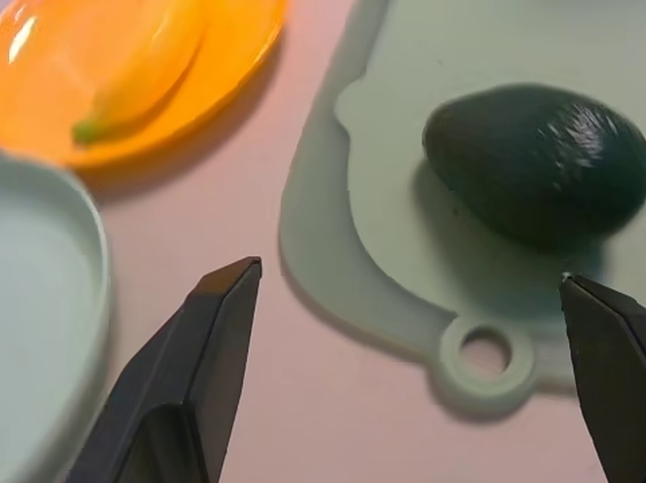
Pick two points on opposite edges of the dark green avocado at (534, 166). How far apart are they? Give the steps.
Physical span: about 5.1 cm
Opposite edges: (507, 235), (564, 92)
Apparent span = sqrt((564 - 507)^2 + (235 - 92)^2) = 154 px
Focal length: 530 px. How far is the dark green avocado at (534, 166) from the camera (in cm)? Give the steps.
Depth = focal length * physical span / apparent span = 530 * 5.1 / 154 = 17.6 cm
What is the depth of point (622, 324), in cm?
9.5
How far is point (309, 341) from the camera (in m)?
0.213
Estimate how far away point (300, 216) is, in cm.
24.2
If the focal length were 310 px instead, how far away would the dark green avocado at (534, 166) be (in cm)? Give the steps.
Depth = focal length * physical span / apparent span = 310 * 5.1 / 154 = 10.3 cm
